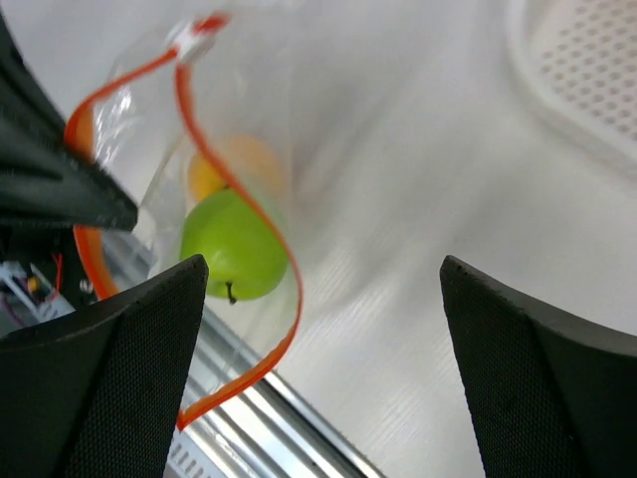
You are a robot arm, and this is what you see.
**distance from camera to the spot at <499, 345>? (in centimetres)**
approx. 10.0 cm

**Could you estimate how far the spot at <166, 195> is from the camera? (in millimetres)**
approx. 413 mm

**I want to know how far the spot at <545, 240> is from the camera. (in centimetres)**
approx. 33.0 cm

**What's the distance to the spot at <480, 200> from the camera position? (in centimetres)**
approx. 34.2 cm

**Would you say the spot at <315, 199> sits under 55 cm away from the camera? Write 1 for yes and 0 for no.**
1

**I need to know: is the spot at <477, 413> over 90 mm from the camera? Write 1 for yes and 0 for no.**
1

